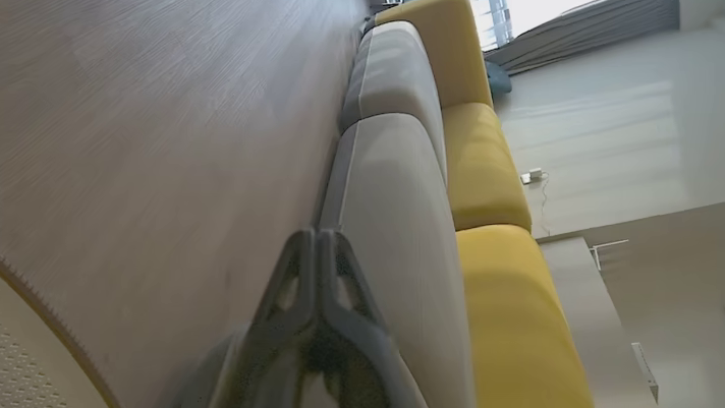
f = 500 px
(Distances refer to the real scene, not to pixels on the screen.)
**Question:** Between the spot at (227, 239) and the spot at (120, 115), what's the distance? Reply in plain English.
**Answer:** The real-world distance between the spot at (227, 239) and the spot at (120, 115) is approximately 328 mm.

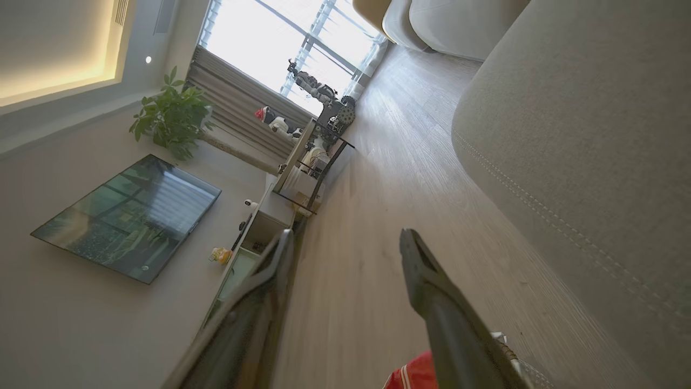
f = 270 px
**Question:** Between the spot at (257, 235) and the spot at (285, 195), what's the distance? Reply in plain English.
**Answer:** The real-world distance between the spot at (257, 235) and the spot at (285, 195) is approximately 427 mm.

